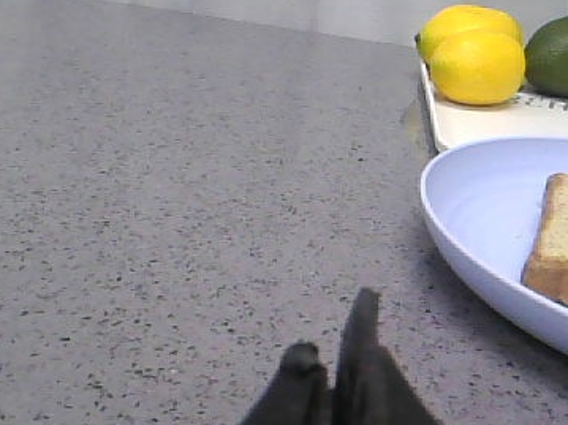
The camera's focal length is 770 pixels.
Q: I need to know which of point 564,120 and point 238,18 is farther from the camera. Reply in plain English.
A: In terms of distance to the camera, between point 564,120 and point 238,18 the larger belongs to point 238,18.
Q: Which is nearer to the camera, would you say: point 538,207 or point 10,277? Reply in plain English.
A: Of point 538,207 and point 10,277, the shallower in depth is point 10,277.
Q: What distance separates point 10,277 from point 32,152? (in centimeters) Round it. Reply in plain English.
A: The distance of point 10,277 from point 32,152 is about 13 centimetres.
